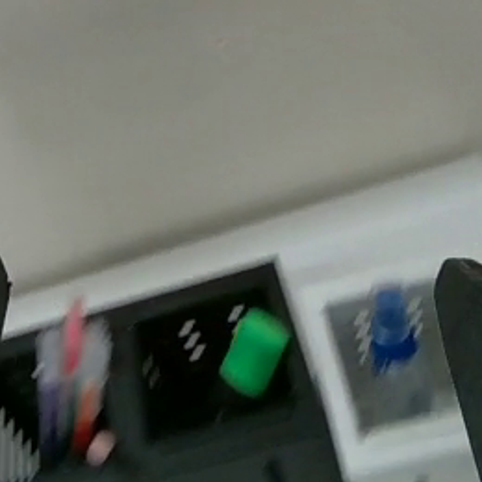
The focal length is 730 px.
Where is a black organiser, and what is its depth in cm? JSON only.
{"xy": [208, 475], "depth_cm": 34.1}
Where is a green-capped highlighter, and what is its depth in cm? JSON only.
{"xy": [262, 336], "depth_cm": 36.2}
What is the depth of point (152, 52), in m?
0.490
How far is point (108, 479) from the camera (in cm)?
33.8
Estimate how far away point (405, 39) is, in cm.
52.7
